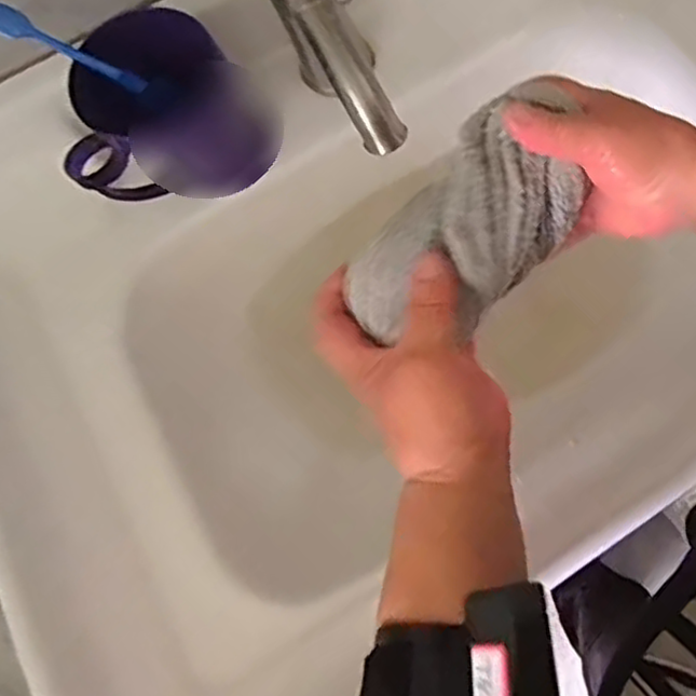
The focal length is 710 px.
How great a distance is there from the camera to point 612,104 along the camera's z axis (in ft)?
1.129

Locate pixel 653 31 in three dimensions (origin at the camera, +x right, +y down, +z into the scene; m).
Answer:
(0.250, -0.260, 0.512)

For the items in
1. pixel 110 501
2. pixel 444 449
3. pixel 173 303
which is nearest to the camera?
pixel 444 449

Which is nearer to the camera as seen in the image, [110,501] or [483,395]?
[483,395]

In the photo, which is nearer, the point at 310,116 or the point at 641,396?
the point at 641,396

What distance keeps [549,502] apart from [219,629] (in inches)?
8.89

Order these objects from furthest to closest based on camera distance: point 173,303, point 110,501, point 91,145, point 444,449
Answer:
point 173,303 → point 110,501 → point 91,145 → point 444,449

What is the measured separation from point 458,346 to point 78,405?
0.322 metres

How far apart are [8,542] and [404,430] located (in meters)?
0.285

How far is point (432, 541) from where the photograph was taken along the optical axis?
339 mm

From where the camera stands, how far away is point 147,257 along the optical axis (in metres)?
0.612

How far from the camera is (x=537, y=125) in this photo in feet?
1.065

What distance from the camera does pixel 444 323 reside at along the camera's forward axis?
35.1cm

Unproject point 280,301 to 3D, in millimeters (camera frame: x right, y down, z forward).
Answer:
(-51, -44, 655)

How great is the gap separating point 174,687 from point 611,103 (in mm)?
432

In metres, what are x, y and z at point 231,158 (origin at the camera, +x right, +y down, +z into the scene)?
(-0.079, -0.139, 0.530)

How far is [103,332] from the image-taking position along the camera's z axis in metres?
0.592

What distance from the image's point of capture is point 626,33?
0.513 m

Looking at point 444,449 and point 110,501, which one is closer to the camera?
point 444,449

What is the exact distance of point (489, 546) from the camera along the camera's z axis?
1.125 feet

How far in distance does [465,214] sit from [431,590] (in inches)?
6.79

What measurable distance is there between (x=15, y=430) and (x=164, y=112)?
0.233 meters

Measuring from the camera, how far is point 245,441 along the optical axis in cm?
59.3
